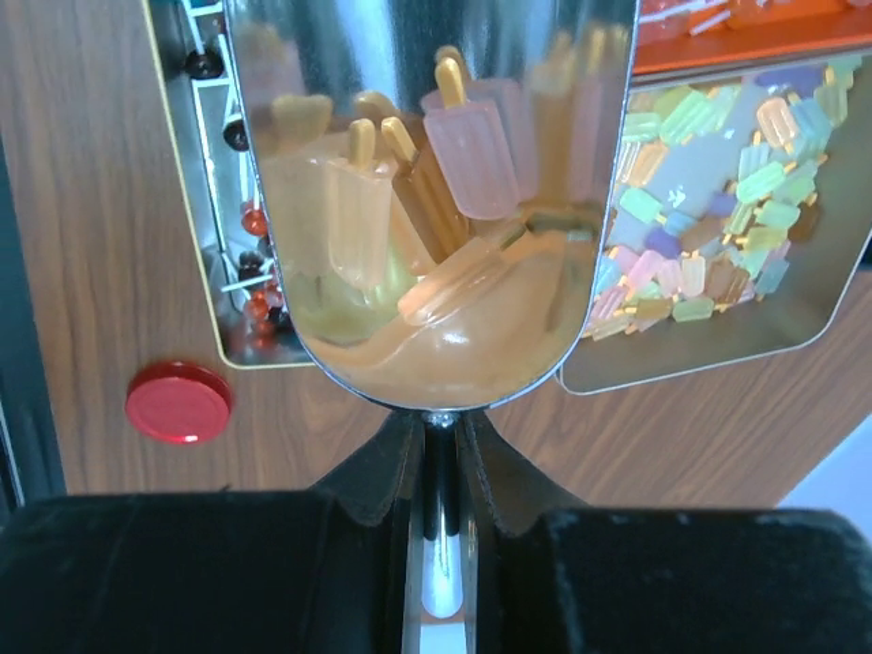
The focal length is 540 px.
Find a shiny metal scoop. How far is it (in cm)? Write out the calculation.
Location: (433, 136)
Edges: (265, 205), (606, 205)
Size in pixels = 606 - 265 = 341 px
Actual size ≈ 7.0 cm
Distance from the camera = focal length · actual size / size in pixels = 540 · 7.0 / 341 = 11.1 cm
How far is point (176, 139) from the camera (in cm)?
22.6
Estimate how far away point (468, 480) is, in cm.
8.9
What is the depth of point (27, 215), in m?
0.27
